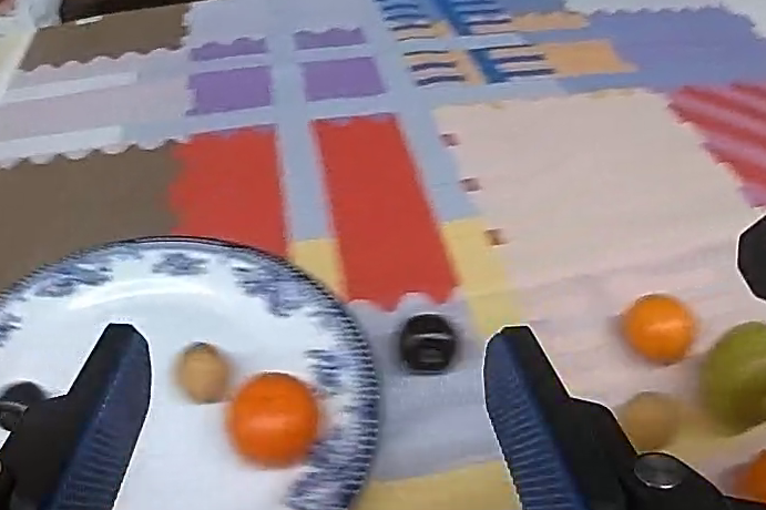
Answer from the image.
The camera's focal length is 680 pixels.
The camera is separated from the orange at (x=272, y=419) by 25.4 centimetres.
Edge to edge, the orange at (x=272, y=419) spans 3.7 centimetres.
